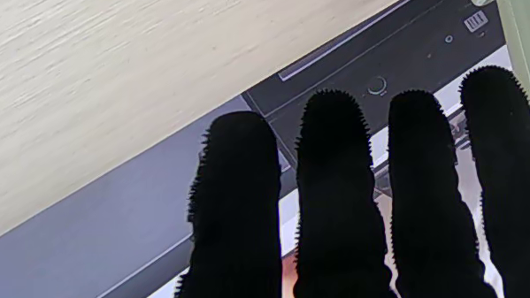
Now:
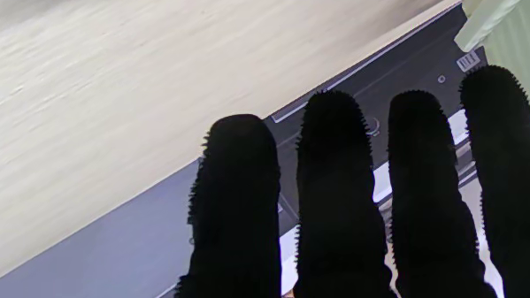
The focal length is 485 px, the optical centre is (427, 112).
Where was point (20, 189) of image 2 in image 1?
[35, 133]
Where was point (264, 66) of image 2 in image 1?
[275, 16]
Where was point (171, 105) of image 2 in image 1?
[183, 52]
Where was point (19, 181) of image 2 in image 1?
[34, 124]
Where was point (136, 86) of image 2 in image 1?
[150, 27]
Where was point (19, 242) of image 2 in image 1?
[33, 191]
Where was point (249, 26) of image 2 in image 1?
out of view
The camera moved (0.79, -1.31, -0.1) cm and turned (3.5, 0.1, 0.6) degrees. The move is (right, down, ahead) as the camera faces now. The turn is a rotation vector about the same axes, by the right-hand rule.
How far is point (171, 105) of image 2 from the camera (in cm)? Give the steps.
Same point in image 1: (183, 52)
Lens distortion: small
With the camera's turn undone = (183, 52) rotated by (-3.5, -0.1, -0.6) degrees = (183, 84)
Shift in y = 84 − 105 = -21 px
Pixels from centre = 84 − 112 = -28 px
Depth = (focal length × move down − pixels from centre × move ahead) ÷ shift = (485 × (-1.31) − (-28) × (-0.1)) ÷ (-21) = (-635.35 − 2.8) ÷ (-21) = -638.15 ÷ (-21) = 30.4 cm
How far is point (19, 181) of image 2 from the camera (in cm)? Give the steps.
Same point in image 1: (34, 124)
Lens distortion: too large to triangulate
Depth by eye ≈ 26.2 cm
